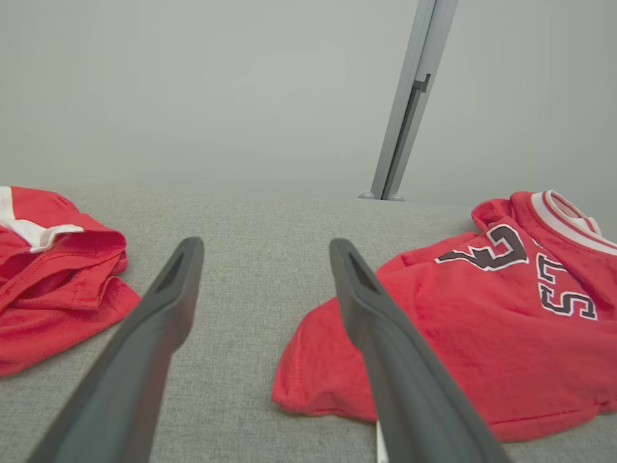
Point [265, 153] lies at roughly 71 centimetres from the camera.
The depth of point [18, 176] is 69 centimetres.
The distance between the lens and point [445, 281] is 26 centimetres.
